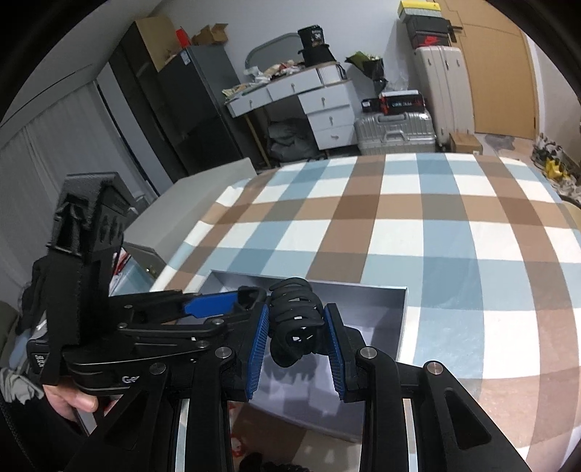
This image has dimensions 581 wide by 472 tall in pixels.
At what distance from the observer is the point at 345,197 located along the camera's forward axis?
34.5cm

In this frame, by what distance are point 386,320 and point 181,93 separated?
2256mm

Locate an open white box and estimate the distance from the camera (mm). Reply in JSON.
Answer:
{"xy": [363, 288], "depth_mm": 143}

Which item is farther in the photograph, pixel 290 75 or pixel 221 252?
pixel 290 75

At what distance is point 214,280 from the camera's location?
217mm

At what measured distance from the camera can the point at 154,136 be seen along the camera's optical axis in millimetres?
2001

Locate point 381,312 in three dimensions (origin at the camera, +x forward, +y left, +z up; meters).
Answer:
(0.155, -0.063, -0.045)

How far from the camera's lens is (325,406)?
14.2 centimetres

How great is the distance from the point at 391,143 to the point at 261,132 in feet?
4.20

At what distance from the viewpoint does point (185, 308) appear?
158 millimetres

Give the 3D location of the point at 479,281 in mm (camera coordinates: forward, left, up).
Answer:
(163, -177, -29)

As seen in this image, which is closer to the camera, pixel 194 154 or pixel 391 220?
pixel 391 220

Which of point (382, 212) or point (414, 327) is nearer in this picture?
point (414, 327)

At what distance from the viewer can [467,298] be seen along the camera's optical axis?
0.16 meters

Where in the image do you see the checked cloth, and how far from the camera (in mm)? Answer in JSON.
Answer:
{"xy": [436, 236], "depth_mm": 223}

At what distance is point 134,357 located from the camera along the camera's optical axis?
0.247 ft

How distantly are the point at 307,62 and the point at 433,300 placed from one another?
1.68 meters

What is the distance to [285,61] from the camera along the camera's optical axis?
4.497ft

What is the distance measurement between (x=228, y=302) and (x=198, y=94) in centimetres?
202.7
